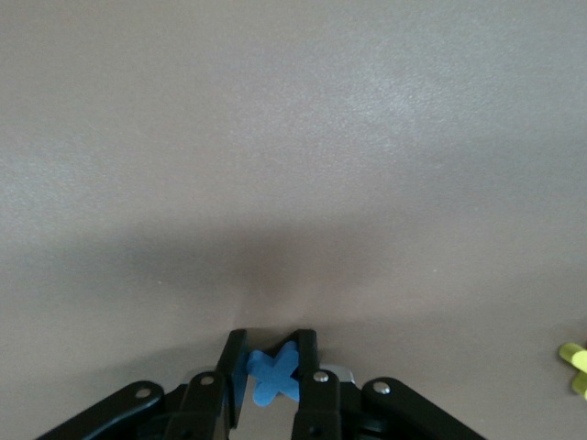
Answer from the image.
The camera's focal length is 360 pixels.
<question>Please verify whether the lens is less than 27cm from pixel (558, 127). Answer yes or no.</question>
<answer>Yes</answer>
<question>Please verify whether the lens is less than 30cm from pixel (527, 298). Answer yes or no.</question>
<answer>Yes</answer>
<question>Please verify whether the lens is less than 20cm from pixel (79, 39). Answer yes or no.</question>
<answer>Yes</answer>
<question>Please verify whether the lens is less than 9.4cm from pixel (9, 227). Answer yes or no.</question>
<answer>No</answer>
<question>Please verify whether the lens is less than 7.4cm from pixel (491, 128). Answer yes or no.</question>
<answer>No</answer>
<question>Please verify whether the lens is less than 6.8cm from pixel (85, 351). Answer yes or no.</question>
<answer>No</answer>
